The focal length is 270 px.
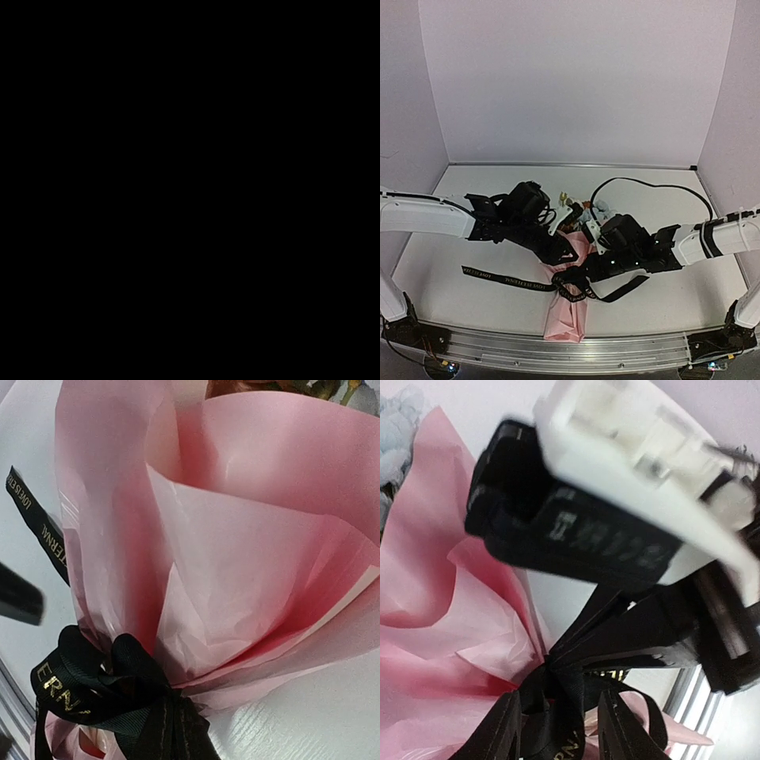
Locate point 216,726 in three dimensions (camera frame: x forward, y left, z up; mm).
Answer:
(151, -18, -97)

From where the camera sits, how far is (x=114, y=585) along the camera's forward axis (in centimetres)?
10.8

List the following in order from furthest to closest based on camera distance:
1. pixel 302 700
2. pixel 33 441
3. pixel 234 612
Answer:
pixel 33 441
pixel 302 700
pixel 234 612

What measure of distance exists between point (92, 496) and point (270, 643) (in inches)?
3.44

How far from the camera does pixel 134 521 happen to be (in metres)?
0.107

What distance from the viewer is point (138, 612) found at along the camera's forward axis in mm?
111

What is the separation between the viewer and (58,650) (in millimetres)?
109

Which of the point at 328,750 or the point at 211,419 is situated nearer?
the point at 211,419

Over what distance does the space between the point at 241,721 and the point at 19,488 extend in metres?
0.329

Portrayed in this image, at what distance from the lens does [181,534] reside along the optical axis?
6.3 centimetres

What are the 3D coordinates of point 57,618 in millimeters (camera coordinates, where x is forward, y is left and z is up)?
(215, 114, -42)

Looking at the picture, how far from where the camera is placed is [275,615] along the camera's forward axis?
0.082 m

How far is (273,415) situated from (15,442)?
1.253 feet

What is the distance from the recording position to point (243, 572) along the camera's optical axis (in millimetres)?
69

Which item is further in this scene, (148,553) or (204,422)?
(148,553)

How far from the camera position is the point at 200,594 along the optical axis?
7.3cm

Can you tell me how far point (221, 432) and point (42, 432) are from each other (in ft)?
0.988

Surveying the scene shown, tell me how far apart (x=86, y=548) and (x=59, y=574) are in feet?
0.419

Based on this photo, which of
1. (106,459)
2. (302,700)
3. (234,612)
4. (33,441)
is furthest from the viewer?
(33,441)

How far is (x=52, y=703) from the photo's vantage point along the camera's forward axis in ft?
0.343

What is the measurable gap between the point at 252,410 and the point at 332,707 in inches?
5.99

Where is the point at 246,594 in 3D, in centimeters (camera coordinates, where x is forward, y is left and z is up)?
(7.4, -1.6, -0.7)

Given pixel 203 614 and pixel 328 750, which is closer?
pixel 203 614
